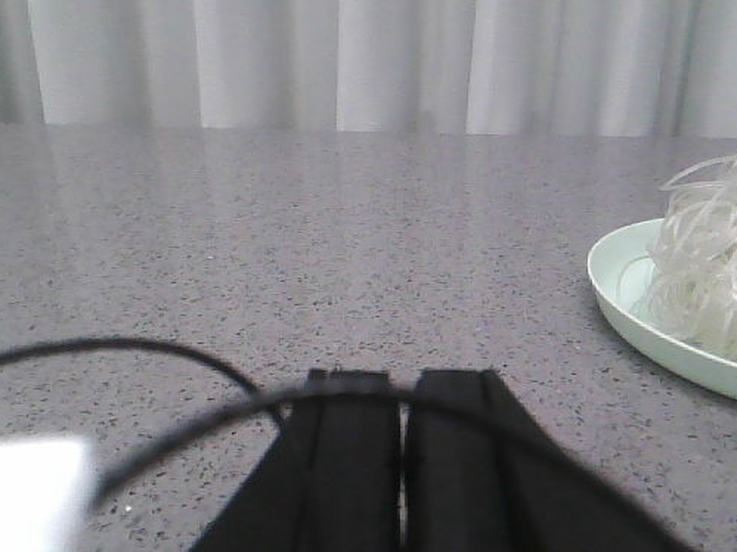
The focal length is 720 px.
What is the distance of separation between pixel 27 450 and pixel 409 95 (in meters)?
0.534

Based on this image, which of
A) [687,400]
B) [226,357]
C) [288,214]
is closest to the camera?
[687,400]

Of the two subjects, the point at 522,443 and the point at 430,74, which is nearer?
the point at 522,443

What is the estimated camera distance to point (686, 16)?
659 millimetres

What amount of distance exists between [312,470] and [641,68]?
66.3cm

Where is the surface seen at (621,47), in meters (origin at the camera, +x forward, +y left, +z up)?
(0.652, -0.232, 0.210)

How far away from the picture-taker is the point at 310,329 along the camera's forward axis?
33.5 cm

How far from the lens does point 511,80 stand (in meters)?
0.676

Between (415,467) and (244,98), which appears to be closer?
(415,467)

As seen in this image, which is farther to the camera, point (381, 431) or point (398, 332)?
point (398, 332)

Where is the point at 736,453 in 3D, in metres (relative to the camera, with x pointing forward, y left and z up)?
(0.247, -0.127, -0.061)

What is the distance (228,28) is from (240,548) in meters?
0.671

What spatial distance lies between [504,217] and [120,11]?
1.502ft

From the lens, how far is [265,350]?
319 millimetres

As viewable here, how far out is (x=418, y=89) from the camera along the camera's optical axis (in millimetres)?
712

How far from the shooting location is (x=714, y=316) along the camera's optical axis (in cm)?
28.4

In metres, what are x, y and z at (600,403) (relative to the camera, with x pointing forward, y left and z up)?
(0.276, -0.089, -0.049)

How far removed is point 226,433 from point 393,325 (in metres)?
0.101

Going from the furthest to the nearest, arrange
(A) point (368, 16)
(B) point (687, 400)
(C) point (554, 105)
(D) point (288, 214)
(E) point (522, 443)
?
(C) point (554, 105)
(A) point (368, 16)
(D) point (288, 214)
(B) point (687, 400)
(E) point (522, 443)

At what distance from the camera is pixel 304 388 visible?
0.350ft

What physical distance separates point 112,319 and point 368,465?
0.286 meters

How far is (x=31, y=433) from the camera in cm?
26.8

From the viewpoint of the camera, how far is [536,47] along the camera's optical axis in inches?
26.57
